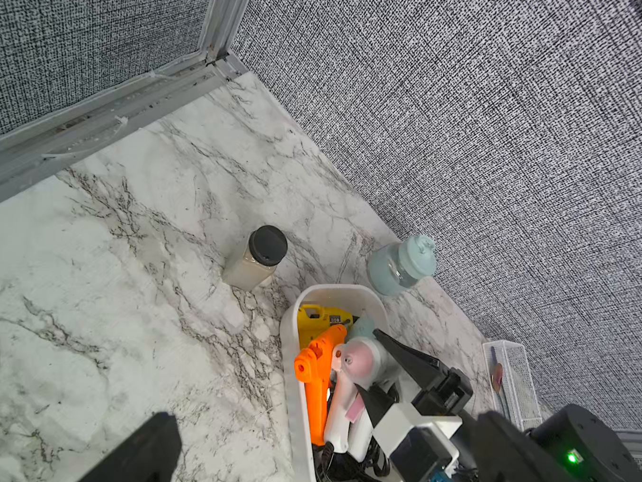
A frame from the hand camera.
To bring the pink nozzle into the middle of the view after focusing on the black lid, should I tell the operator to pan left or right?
right
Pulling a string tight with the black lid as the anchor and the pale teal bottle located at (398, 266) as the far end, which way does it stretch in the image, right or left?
right
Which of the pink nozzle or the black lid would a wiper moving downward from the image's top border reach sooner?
the black lid
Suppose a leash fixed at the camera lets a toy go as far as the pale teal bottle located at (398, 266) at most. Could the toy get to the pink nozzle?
yes
